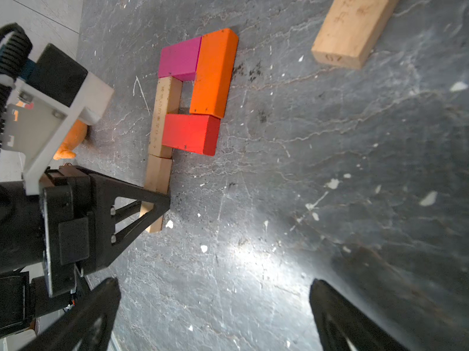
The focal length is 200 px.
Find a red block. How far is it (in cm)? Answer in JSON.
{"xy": [189, 130], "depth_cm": 17.3}
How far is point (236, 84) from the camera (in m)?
0.160
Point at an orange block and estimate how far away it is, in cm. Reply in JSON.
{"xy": [219, 44], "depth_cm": 15.4}
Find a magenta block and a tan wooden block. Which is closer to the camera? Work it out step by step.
Magenta block: pixel (179, 55), depth ≈ 18.6 cm
Tan wooden block: pixel (355, 21), depth ≈ 9.6 cm
Comparison: 9.6 < 18.6
Answer: tan wooden block
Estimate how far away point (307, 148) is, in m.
0.122
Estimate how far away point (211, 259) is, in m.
0.171
